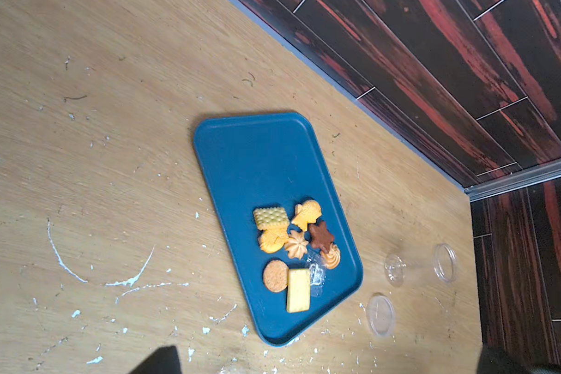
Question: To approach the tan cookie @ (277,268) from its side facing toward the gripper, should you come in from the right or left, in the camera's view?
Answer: Right.

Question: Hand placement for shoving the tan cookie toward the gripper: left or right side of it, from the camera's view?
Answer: Left.

